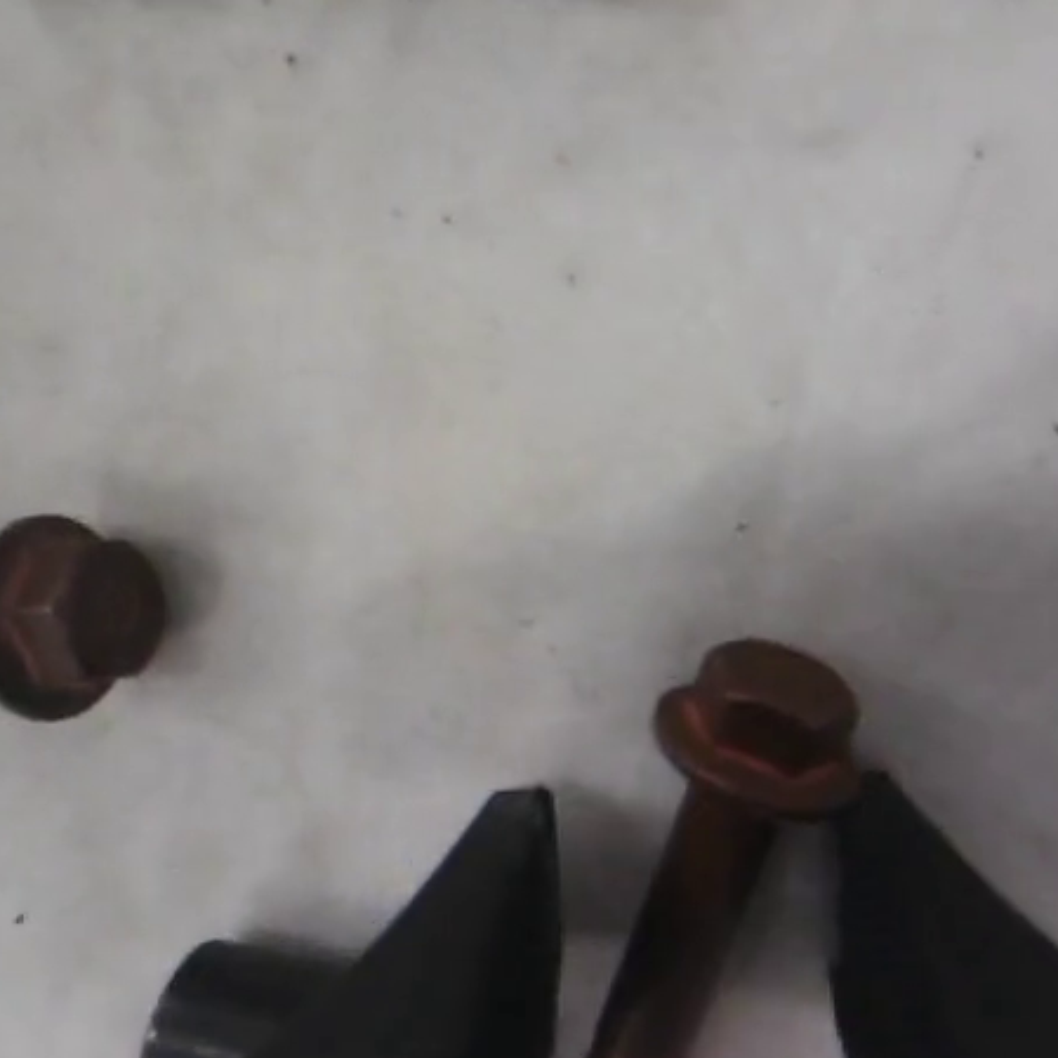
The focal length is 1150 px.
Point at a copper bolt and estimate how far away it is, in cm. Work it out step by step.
Pixel: (55, 613)
Edges: (1, 703), (82, 525)
Apparent size = sqrt((82 - 1)^2 + (703 - 525)^2) = 196 px
Real size ≈ 1.8 cm
Depth = focal length * real size / apparent size = 1150 * 1.8 / 196 = 10.6 cm
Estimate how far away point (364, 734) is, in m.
0.12
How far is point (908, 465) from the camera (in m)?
0.11
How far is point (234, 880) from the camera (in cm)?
12.5
